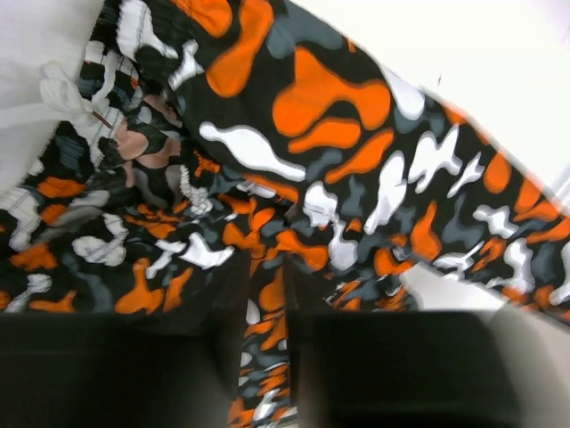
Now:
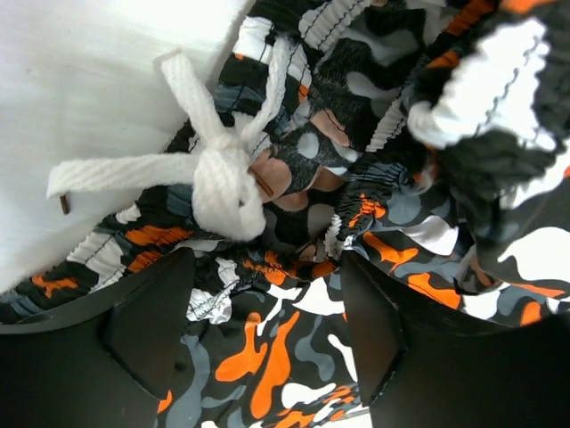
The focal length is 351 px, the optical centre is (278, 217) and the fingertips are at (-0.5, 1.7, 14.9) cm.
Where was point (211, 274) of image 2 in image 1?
[100, 225]
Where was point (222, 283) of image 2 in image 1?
[111, 233]
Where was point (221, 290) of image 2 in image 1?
[112, 239]
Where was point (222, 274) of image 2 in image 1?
[109, 226]
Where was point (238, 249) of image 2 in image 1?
[118, 206]
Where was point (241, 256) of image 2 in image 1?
[123, 213]
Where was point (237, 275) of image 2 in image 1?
[124, 227]
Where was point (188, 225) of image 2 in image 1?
[79, 177]
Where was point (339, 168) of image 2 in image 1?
[171, 131]
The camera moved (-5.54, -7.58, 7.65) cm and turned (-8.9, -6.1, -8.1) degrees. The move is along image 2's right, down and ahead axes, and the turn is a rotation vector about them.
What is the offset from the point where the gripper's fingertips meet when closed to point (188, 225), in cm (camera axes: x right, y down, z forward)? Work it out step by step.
In image 1: (79, 177)
Lens distortion: small
Corrected for the turn = (79, 177) rotated by (8.9, 6.1, 8.1) degrees = (131, 99)
Disparity in y = 99 - 225 = -126 px
Pixels from centre = 99 - 217 = -118 px
Depth = (focal length * move down - pixels from centre * move ahead) / disparity = (351 * (-7.58) - (-118) * 7.65) / (-126) = (-2660.58 - (-902.7)) / (-126) = -1757.88 / (-126) = 14.0 cm
Right of the camera = (x - centre x) * depth / focal length = (188 - 278) * 14.0 / 351 = -3.6 cm
Down from the camera = (y - centre y) * depth / focal length = (225 - 217) * 14.0 / 351 = 0.3 cm
Offset = (right, down, depth) - fingertips = (-3.6, 0.3, 14.0) - (-0.5, 1.7, 14.9) = (-3.1, -1.4, -0.9) cm
Between the fingers? maybe
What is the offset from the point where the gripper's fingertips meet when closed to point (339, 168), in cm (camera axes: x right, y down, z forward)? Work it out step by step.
In image 1: (171, 131)
Lens distortion: small
Corrected for the turn = (171, 131) rotated by (8.9, 6.1, 8.1) degrees = (223, 61)
Disparity in x = 223 - 339 = -116 px
Pixels from centre = 223 - 278 = -55 px
Depth = (focal length * move right - pixels from centre * move ahead) / disparity = (351 * (-5.54) - (-55) * 7.65) / (-116) = (-1944.54 - (-420.75)) / (-116) = -1523.79 / (-116) = 13.1 cm
Right of the camera = (x - centre x) * depth / focal length = (339 - 278) * 13.1 / 351 = 2.3 cm
Down from the camera = (y - centre y) * depth / focal length = (168 - 217) * 13.1 / 351 = -1.8 cm
Offset = (right, down, depth) - fingertips = (2.3, -1.8, 13.1) - (-0.5, 1.7, 14.9) = (2.8, -3.5, -1.8) cm
Between the fingers? no
